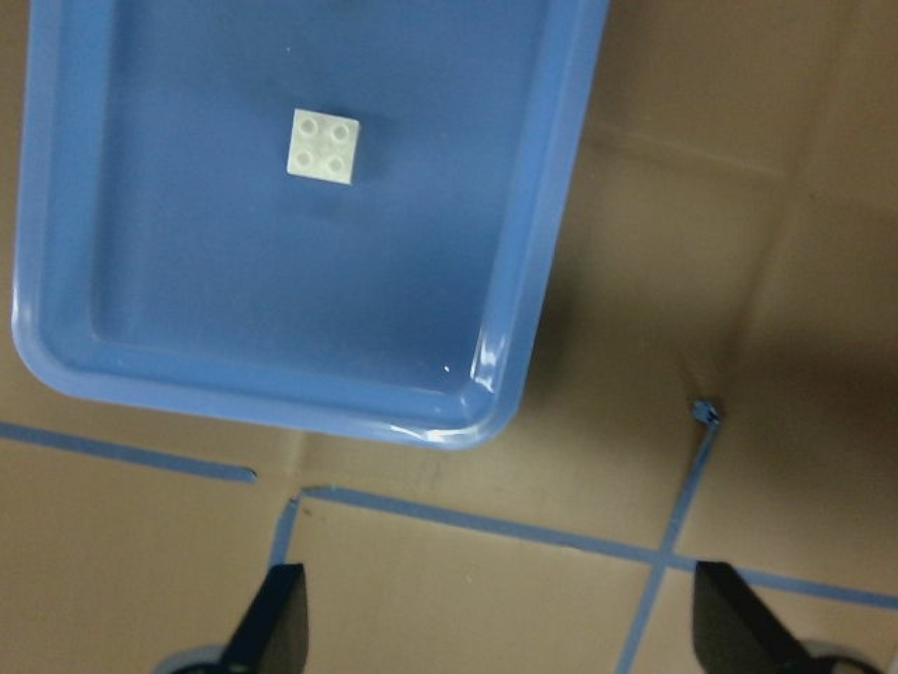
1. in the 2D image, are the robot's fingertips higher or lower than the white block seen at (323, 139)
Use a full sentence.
The robot's fingertips are lower in the 2D image.
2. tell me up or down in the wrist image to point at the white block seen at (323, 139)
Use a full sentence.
To point straight at the white block seen at (323, 139), the robot's hand shifts in its camera picture up.
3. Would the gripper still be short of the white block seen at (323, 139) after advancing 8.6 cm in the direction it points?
yes
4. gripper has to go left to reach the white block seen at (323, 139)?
yes
